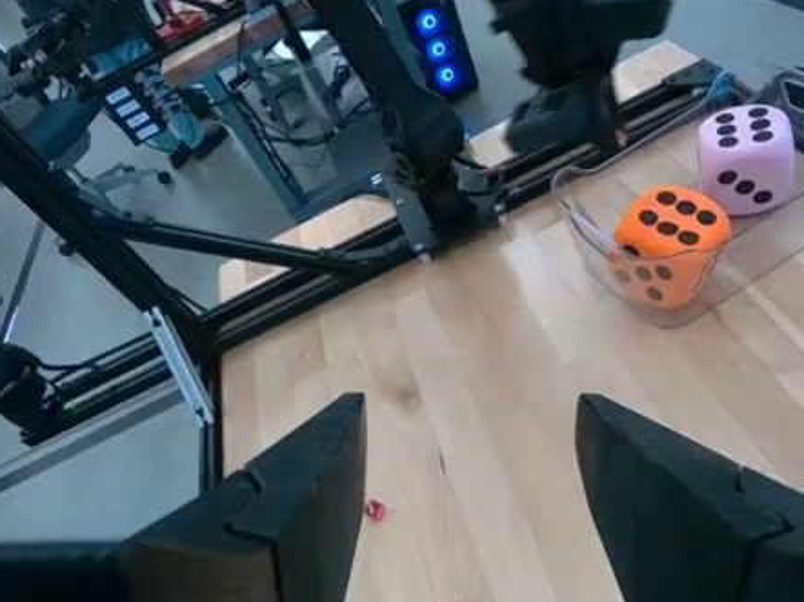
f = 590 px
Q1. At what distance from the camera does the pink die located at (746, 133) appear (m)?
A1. 0.564 meters

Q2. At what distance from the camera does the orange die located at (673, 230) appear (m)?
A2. 0.515 meters

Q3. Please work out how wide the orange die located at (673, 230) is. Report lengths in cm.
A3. 8.6 centimeters

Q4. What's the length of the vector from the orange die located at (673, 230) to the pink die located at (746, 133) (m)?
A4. 0.144 meters

